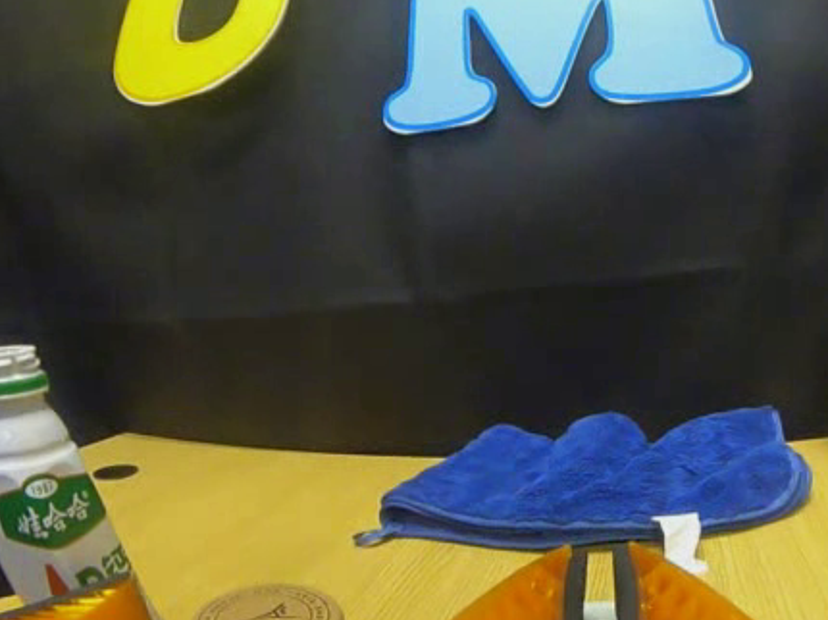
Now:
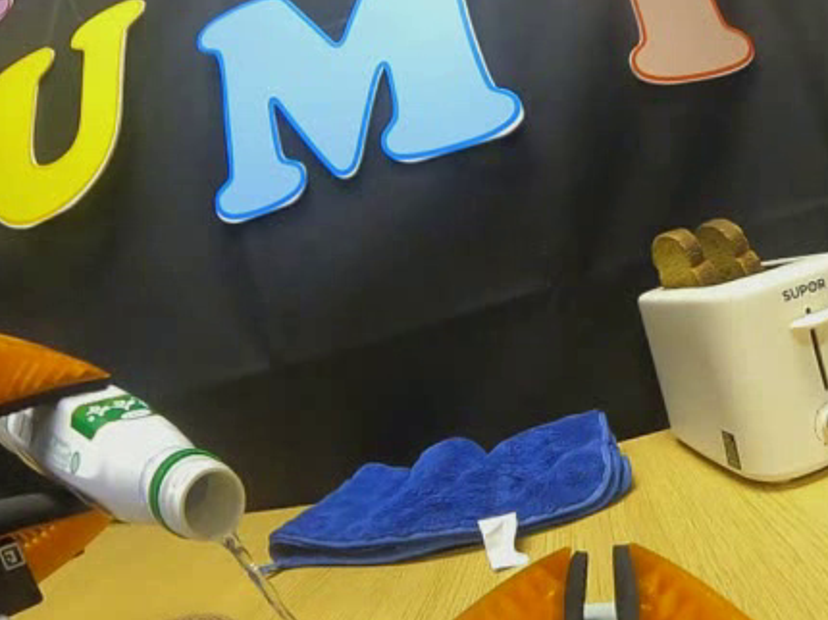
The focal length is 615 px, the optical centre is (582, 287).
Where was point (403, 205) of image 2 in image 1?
[599, 148]
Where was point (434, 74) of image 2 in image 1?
[657, 15]
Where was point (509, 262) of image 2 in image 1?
[706, 231]
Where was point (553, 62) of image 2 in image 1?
[782, 29]
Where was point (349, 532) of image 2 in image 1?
[488, 507]
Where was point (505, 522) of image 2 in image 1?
[688, 523]
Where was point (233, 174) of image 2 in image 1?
[410, 81]
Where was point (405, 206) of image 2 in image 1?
[600, 150]
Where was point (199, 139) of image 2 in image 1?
[375, 39]
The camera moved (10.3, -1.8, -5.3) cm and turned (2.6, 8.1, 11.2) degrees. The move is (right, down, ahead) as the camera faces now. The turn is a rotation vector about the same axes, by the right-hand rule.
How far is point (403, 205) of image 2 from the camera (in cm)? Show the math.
Same point in image 1: (599, 148)
Lens distortion: too large to triangulate
Depth ≈ 63.9 cm
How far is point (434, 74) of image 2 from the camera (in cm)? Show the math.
Same point in image 1: (657, 15)
Lens distortion: too large to triangulate
Depth ≈ 64.9 cm
